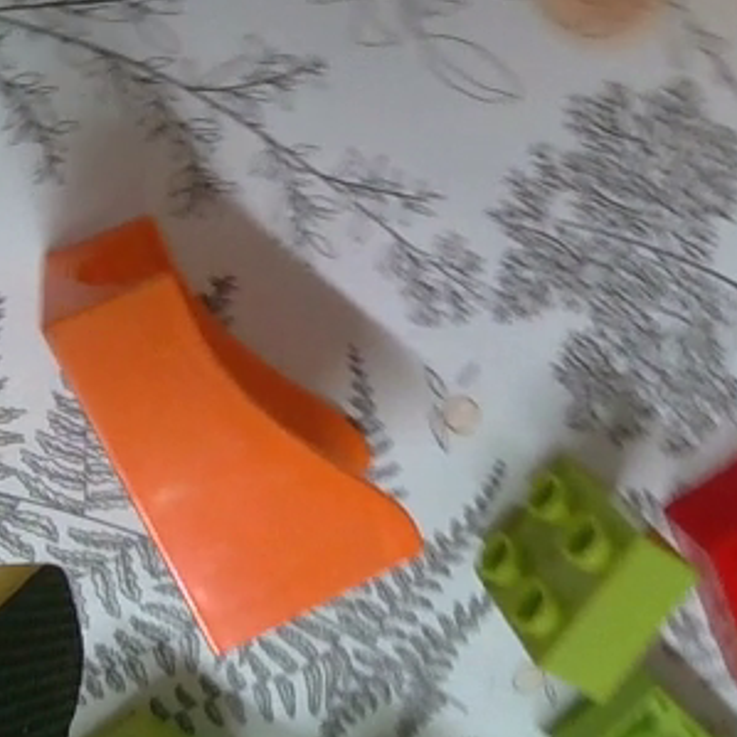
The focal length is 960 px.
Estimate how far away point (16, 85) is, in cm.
14.8
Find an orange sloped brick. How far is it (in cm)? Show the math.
Pixel: (228, 464)
Edges: (117, 228), (323, 604)
Size in pixels = √((323 - 117)² + (604 - 228)²) = 429 px
Actual size ≈ 6.9 cm
Depth = focal length · actual size / size in pixels = 960 · 6.9 / 429 = 15.4 cm
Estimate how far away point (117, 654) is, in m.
0.184
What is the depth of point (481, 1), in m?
0.167
